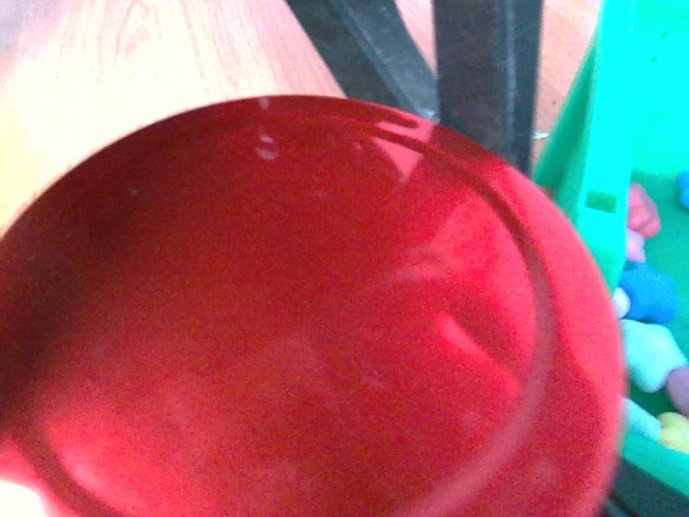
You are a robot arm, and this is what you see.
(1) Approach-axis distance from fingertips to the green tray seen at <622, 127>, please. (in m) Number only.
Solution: 0.052
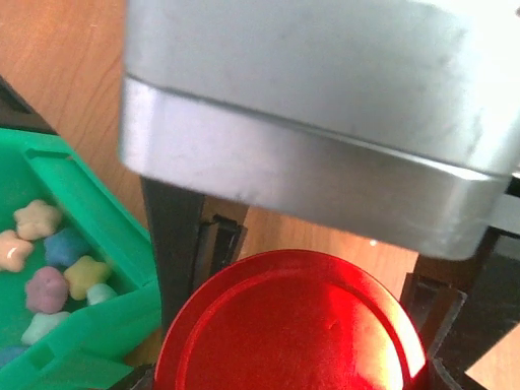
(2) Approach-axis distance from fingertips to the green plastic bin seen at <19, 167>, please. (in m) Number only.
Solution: 0.122
